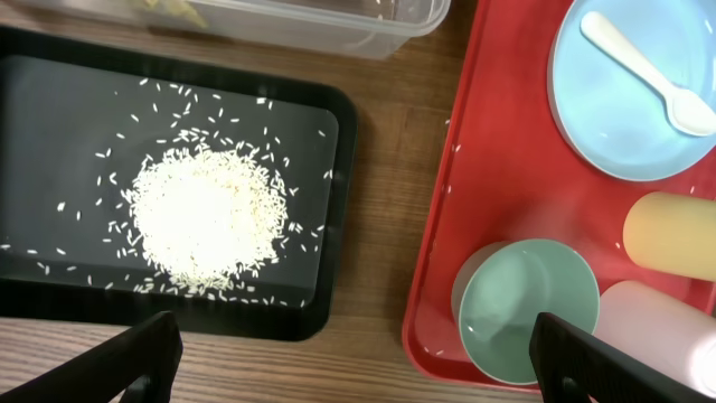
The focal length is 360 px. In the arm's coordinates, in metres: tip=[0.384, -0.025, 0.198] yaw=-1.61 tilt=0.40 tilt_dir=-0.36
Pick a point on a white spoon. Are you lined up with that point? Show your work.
White spoon: pixel (691, 116)
Going straight down, the gripper lands at: (324, 223)
Offset right in the image ~ 0.330 m
Offset up in the image ~ 0.096 m
Image right, in the arm's axes = (cos(yaw), sin(yaw)) = (cos(-1.61), sin(-1.61)) = (-0.039, -0.999)
Image up, in the arm's axes = (-sin(yaw), cos(yaw)) = (0.999, -0.039)
Move = offset right * image right + offset up * image up = 0.330 * (-0.039, -0.999) + 0.096 * (0.999, -0.039) = (0.083, -0.333) m
Goal = tip + move = (0.384, -0.025) + (0.083, -0.333) = (0.467, -0.358) m
Length of the move = sqrt(0.083**2 + (-0.333)**2) = 0.343 m
Lined up (within 0.02 m)? 0.343 >= 0.02, so no
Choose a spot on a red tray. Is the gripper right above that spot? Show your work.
Red tray: pixel (520, 190)
Going straight down, the gripper lands at: (324, 223)
Offset right in the image ~ 0.173 m
Offset up in the image ~ 0.028 m
Image right, in the arm's axes = (cos(yaw), sin(yaw)) = (cos(-1.61), sin(-1.61)) = (-0.039, -0.999)
Image up, in the arm's axes = (-sin(yaw), cos(yaw)) = (0.999, -0.039)
Move = offset right * image right + offset up * image up = 0.173 * (-0.039, -0.999) + 0.028 * (0.999, -0.039) = (0.021, -0.174) m
Goal = tip + move = (0.384, -0.025) + (0.021, -0.174) = (0.405, -0.199) m
Length of the move = sqrt(0.021**2 + (-0.174)**2) = 0.175 m
Lined up (within 0.02 m)? 0.175 >= 0.02, so no
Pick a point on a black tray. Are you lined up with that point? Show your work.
Black tray: pixel (73, 94)
Going straight down, the gripper lands at: (324, 223)
Offset right in the image ~ -0.183 m
Offset up in the image ~ 0.097 m
Image right, in the arm's axes = (cos(yaw), sin(yaw)) = (cos(-1.61), sin(-1.61)) = (-0.039, -0.999)
Image up, in the arm's axes = (-sin(yaw), cos(yaw)) = (0.999, -0.039)
Move = offset right * image right + offset up * image up = -0.183 * (-0.039, -0.999) + 0.097 * (0.999, -0.039) = (0.104, 0.179) m
Goal = tip + move = (0.384, -0.025) + (0.104, 0.179) = (0.488, 0.154) m
Length of the move = sqrt(0.104**2 + 0.179**2) = 0.207 m
Lined up (within 0.02 m)? 0.207 >= 0.02, so no
